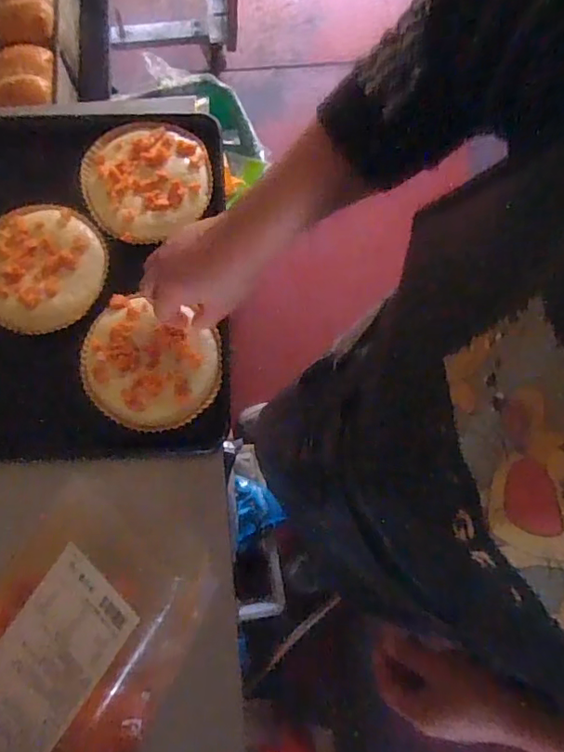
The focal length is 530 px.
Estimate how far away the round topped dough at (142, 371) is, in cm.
57.3
